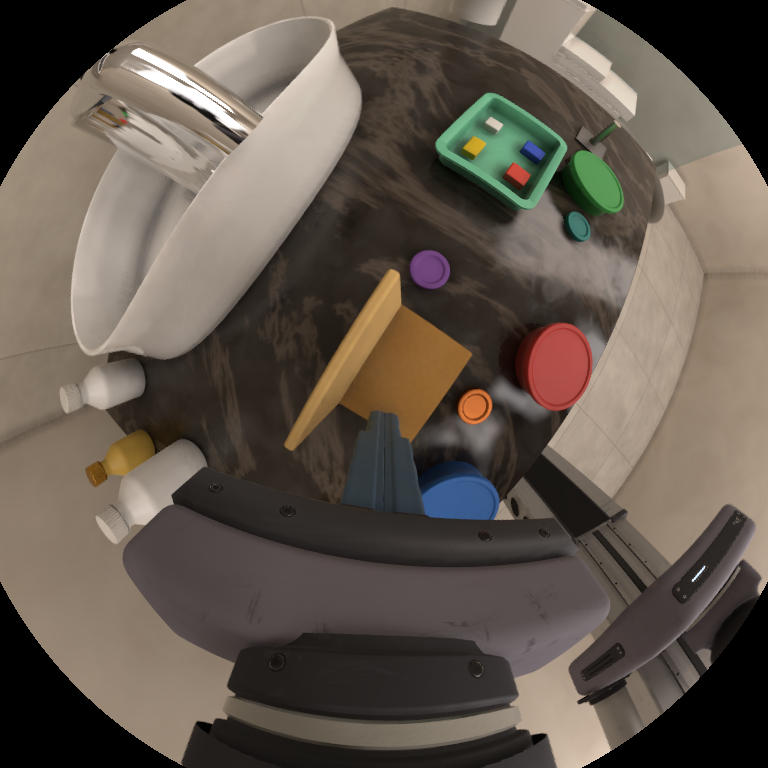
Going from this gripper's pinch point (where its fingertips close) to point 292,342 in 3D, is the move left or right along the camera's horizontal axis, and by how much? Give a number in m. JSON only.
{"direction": "left", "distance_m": 0.095}

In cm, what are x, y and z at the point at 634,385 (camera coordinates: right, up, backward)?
(152.8, -0.9, -106.4)

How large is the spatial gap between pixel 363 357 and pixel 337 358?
2.70 inches

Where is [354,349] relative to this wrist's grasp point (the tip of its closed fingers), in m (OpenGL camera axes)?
(-0.012, 0.049, 0.088)

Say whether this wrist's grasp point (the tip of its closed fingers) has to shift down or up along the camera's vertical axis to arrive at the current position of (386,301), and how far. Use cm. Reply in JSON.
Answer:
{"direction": "up", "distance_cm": 7.1}

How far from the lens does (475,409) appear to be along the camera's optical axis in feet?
0.88

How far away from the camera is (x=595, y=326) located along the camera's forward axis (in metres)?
0.25

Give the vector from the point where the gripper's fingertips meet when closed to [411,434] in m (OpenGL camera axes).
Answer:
(0.026, -0.012, -0.024)

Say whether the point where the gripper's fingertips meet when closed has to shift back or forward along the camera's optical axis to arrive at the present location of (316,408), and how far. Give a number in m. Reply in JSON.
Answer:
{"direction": "back", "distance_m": 0.088}

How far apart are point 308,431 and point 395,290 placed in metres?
0.09

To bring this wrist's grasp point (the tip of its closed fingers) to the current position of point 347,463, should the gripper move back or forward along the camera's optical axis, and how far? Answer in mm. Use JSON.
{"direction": "forward", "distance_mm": 86}

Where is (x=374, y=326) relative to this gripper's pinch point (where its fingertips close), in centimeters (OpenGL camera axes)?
(-0.3, 6.3, 7.3)

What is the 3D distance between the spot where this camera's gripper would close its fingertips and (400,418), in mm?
27

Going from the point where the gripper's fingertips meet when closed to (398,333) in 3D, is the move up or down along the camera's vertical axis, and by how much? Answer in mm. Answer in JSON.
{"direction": "up", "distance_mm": 75}

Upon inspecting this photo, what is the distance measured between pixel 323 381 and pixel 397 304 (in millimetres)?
85

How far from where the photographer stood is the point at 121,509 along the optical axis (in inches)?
5.78

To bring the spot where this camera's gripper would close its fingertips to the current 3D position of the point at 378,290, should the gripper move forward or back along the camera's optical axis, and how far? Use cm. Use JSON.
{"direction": "back", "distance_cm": 10.0}

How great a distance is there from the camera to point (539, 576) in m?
0.05

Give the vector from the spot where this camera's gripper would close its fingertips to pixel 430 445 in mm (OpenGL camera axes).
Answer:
(54, -36, -81)

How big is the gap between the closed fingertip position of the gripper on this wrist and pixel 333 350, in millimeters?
103
